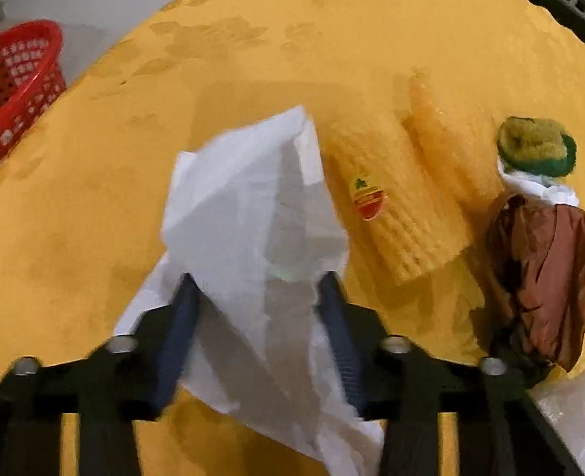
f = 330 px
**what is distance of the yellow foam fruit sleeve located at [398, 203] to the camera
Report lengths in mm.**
132 mm.

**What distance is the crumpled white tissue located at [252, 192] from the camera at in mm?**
109 mm.

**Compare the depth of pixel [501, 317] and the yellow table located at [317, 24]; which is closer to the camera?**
Pixel [501, 317].

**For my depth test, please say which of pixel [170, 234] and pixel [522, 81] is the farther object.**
Pixel [522, 81].

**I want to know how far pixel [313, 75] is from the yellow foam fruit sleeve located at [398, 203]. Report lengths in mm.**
98 mm.

